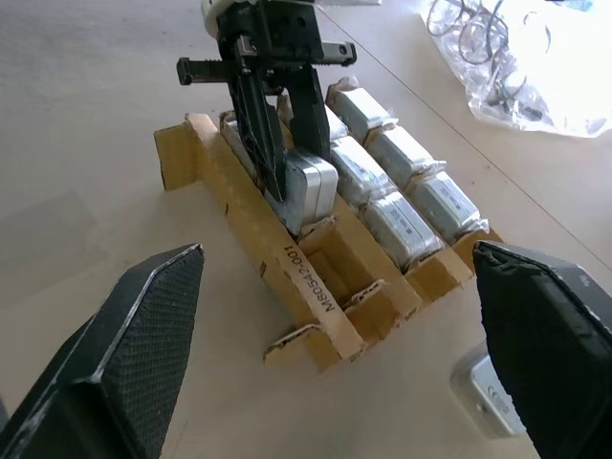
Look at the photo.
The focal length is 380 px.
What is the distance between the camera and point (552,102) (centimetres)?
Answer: Roughly 38.6 cm.
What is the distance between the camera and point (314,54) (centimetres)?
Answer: Roughly 20.8 cm.
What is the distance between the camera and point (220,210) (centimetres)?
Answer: Roughly 28.1 cm.
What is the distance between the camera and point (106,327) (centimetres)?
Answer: Roughly 6.2 cm.
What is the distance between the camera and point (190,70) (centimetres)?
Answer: Roughly 19.8 cm.
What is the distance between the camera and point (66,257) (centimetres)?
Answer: Roughly 24.1 cm.
